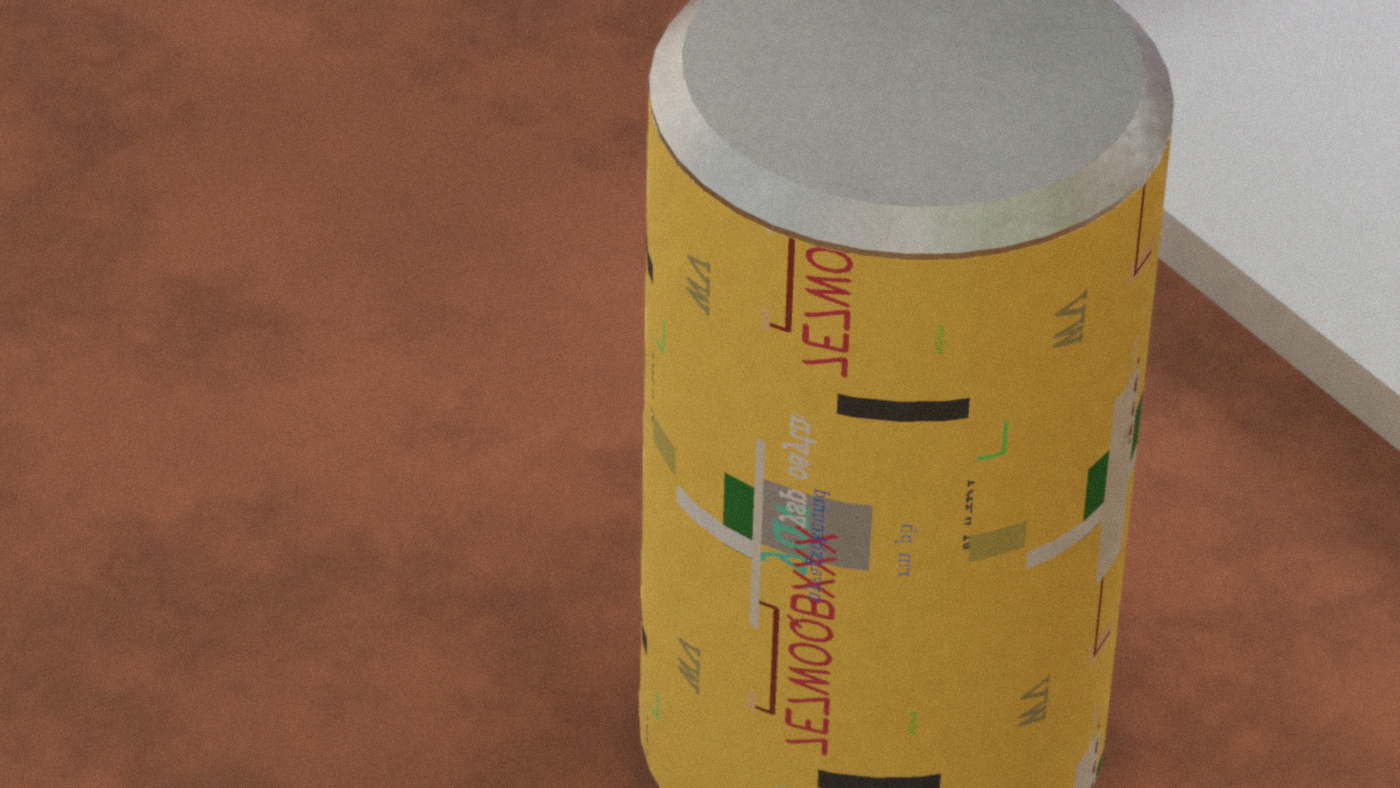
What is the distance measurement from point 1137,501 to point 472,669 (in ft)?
0.349

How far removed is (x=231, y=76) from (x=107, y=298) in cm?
6.0

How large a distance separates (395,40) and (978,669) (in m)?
0.221

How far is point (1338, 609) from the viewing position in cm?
67.4

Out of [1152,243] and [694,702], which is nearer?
[1152,243]

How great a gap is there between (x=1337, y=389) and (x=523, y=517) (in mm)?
129

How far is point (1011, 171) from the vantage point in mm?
554

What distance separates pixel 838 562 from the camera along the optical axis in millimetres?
583

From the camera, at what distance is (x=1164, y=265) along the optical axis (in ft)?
2.407

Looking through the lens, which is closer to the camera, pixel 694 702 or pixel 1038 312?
pixel 1038 312

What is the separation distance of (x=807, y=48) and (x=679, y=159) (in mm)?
24

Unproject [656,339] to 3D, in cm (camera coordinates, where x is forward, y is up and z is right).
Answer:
(58.8, 0.7, -0.6)

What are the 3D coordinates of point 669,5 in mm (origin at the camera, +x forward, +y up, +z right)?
(784, 67, -5)

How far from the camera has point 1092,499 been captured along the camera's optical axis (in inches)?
23.25

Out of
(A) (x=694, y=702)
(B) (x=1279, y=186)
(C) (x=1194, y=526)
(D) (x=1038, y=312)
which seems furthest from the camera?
(B) (x=1279, y=186)

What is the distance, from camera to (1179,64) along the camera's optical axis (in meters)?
0.757

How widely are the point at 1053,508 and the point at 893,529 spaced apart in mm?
22

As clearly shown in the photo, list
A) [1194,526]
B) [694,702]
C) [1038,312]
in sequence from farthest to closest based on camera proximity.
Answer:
[1194,526] > [694,702] > [1038,312]

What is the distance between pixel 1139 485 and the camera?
694 mm

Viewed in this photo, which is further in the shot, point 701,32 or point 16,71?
point 16,71

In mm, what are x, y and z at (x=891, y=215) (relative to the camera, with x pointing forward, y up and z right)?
(549, 22, 23)

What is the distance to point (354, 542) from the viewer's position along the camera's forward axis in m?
0.681

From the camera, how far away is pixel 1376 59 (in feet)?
2.492
